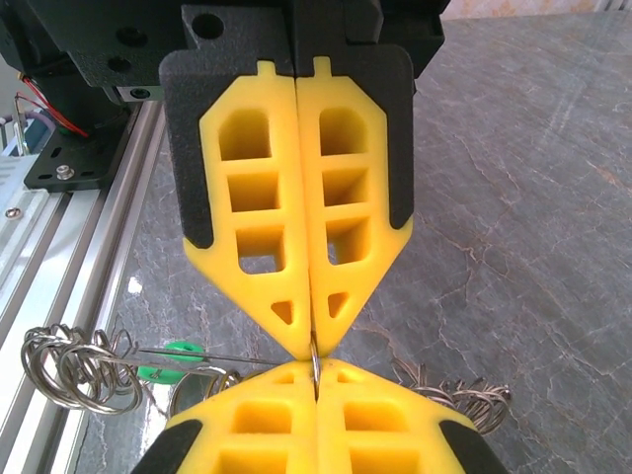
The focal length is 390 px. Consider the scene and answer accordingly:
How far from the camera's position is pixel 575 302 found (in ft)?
0.806

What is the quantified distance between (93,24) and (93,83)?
2.3 centimetres

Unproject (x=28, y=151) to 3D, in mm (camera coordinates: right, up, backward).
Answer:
(-276, 78, -362)

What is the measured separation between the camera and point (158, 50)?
3.68 inches

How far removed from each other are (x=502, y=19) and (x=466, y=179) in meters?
0.406

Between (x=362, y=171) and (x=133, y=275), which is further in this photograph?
(x=133, y=275)

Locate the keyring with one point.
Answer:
[69, 373]

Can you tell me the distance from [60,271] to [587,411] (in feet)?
1.107

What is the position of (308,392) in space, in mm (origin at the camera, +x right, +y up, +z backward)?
(-2, -30, -73)

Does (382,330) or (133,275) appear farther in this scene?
(133,275)

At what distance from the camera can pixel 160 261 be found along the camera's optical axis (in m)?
0.273

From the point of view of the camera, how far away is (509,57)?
0.492m

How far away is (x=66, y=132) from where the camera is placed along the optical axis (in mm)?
358

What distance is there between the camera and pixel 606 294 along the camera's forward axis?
24.9 cm

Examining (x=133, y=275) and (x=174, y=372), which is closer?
(x=174, y=372)

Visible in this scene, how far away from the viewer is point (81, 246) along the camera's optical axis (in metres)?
0.284

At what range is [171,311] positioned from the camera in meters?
0.245

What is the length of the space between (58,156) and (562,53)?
0.594 m
